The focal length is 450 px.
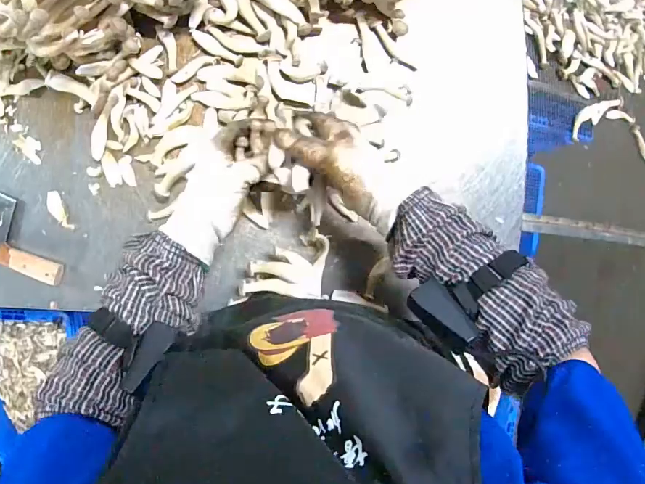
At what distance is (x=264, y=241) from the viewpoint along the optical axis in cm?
59.9

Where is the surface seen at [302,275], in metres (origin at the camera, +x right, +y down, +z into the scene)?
(-0.025, 0.042, 0.561)

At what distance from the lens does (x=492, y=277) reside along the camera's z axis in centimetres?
38.7

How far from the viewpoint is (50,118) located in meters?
0.531

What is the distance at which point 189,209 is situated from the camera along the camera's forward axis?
43.2 centimetres

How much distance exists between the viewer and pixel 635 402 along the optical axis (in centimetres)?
169.4

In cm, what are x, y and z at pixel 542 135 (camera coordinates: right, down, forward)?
(44.8, -22.4, 80.4)

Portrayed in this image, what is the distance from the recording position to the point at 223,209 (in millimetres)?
435

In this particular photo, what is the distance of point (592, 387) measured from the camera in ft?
0.976

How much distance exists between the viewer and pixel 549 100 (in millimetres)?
772

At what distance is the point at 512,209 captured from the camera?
25.03 inches
